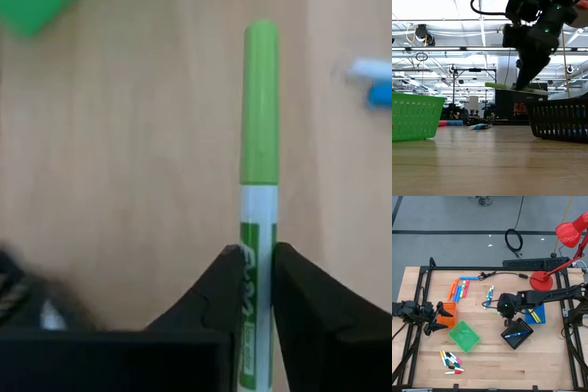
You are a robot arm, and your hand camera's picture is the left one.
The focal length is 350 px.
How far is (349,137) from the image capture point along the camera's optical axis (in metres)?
0.193

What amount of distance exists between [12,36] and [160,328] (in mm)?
223

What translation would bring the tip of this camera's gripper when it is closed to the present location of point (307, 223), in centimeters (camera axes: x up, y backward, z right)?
(0.4, -8.1, 4.4)

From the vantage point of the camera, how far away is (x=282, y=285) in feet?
0.279

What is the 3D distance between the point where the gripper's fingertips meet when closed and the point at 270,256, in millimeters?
13

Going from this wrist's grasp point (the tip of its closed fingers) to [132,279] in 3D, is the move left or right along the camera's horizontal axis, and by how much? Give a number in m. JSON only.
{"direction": "left", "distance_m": 0.052}

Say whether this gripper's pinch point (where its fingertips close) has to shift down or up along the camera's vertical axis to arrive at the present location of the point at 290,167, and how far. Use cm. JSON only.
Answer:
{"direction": "up", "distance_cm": 3.5}

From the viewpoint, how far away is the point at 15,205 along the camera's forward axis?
8.21 inches

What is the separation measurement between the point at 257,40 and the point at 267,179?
39 millimetres

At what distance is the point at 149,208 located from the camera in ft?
0.650

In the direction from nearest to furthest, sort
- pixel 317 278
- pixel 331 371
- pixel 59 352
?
pixel 59 352, pixel 331 371, pixel 317 278

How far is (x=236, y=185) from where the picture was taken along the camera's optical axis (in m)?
0.195

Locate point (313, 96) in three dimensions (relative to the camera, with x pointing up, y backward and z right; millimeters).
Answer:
(57, -197, 67)

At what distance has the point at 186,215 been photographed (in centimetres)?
19.6

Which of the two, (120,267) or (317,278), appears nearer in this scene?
(317,278)

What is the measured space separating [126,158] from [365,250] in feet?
0.461

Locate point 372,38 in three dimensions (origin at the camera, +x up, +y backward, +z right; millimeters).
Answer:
(90, -195, 101)

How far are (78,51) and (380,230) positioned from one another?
20.0cm

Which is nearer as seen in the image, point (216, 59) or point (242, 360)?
point (242, 360)

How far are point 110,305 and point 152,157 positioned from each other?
3.31 inches

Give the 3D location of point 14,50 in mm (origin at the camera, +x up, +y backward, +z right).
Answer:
(87, -217, -108)

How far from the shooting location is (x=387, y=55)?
0.634ft

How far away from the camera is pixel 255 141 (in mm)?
96

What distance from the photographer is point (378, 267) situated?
182 mm

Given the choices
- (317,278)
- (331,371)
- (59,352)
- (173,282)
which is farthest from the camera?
(173,282)
